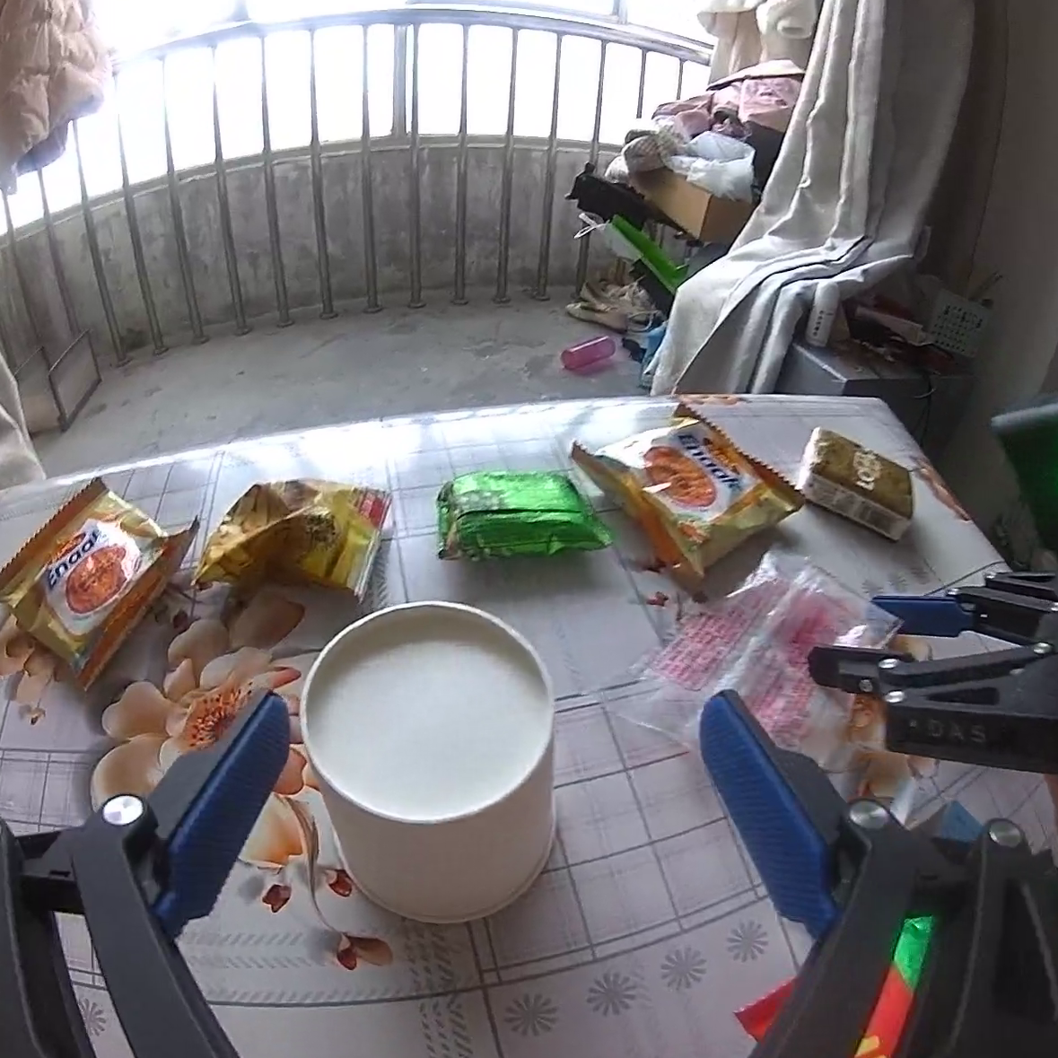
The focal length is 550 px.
Question: Drag the small box seen at column 844, row 477 horizontally toward the nearest side edge of the frame. Which of its sides is at the front, right or left?
Answer: Right.

Question: To remove the small box seen at column 844, row 477 from the shot by discarding one half, left or right, which half goes?
Answer: Right.

